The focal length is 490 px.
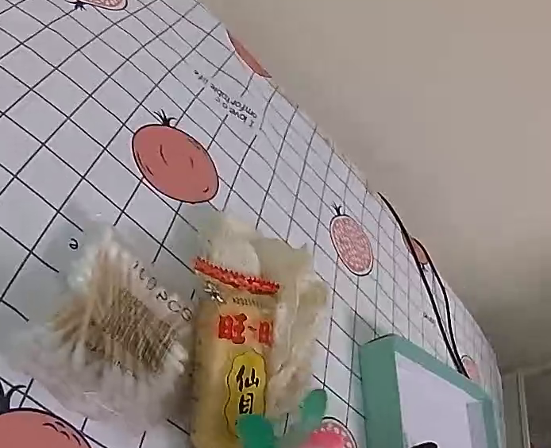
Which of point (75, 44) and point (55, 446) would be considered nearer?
point (55, 446)

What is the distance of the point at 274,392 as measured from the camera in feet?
0.752

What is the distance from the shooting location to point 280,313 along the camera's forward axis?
240 millimetres

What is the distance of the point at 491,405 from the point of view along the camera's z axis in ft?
1.571

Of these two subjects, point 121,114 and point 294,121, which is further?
point 294,121

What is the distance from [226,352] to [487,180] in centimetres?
46.7

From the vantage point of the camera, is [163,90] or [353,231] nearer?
[163,90]

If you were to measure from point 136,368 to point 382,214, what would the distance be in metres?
0.399

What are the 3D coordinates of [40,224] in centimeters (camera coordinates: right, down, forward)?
(-11.0, -0.5, 21.3)

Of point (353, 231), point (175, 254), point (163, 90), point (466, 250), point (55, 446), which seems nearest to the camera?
point (55, 446)

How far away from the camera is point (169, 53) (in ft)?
1.214

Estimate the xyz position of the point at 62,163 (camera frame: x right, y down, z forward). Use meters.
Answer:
(-0.111, -0.038, 0.241)

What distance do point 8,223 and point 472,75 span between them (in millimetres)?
469

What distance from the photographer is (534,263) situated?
0.616 m

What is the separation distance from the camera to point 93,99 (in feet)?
0.922

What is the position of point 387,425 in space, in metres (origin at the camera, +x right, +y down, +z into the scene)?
(0.080, 0.139, 0.316)

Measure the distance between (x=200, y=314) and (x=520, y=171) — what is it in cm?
48.0

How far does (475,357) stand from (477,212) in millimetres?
190

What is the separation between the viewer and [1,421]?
15.4 centimetres

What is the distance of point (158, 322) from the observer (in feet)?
0.662

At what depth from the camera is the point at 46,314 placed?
0.193 metres

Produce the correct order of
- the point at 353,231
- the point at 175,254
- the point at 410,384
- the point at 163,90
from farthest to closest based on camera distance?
1. the point at 353,231
2. the point at 410,384
3. the point at 163,90
4. the point at 175,254

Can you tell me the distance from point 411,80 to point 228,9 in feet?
0.677
